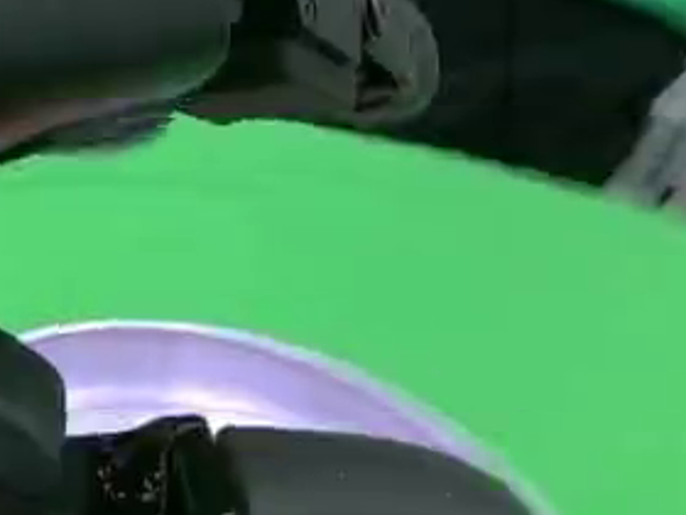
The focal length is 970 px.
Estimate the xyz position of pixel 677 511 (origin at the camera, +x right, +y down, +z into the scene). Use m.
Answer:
(0.112, 0.086, 0.330)

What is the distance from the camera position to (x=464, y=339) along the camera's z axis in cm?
37.9

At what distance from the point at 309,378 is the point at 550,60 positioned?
65.6 centimetres

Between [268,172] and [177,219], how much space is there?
0.240ft

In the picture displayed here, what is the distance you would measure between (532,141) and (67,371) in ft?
2.316

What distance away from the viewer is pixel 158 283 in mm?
343

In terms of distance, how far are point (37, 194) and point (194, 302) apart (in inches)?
3.27

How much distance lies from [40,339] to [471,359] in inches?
6.74

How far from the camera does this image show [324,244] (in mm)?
407

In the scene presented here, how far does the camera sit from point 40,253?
33.7cm

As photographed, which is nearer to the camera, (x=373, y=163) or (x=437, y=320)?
(x=437, y=320)

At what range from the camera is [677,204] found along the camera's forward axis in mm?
970

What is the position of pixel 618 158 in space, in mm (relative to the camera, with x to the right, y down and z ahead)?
(252, -90, 931)

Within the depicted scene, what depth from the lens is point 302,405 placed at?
0.931ft

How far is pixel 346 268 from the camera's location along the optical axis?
1.294 feet

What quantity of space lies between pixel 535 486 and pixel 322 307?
0.103 meters

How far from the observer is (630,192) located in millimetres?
953

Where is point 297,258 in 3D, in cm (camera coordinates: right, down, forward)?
(-1.9, 0.1, 39.0)

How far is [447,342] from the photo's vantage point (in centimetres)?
37.3
